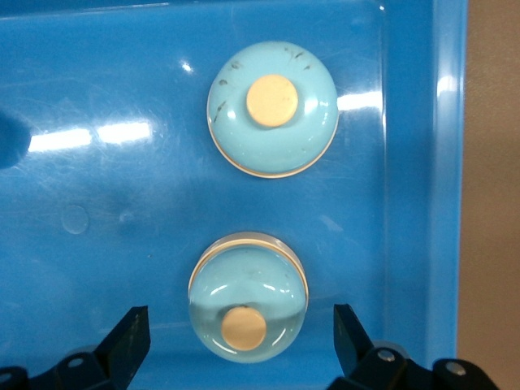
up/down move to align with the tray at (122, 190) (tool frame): 6.2 cm up
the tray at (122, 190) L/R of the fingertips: left
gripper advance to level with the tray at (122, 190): 1.5 cm
